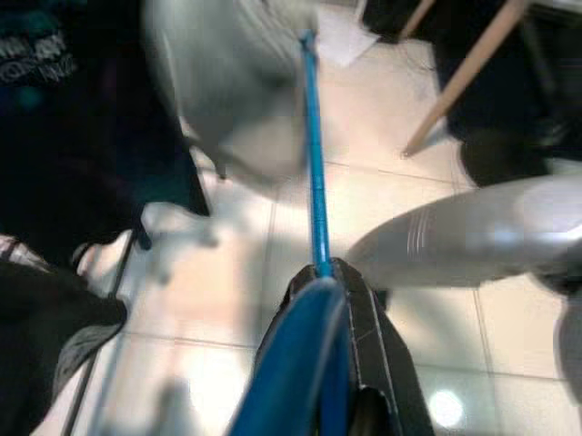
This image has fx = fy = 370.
depth check: point (381, 362) beyond point (471, 373)? Yes or no?
No
Depth to point (474, 255), please. A rough figure will do.
Roughly 34 cm
Which of point (394, 224) or point (463, 198) is the shorter distance from the camera?
Point (463, 198)
Distance of point (183, 401) from the lens? A rough figure will do.
Roughly 69 cm
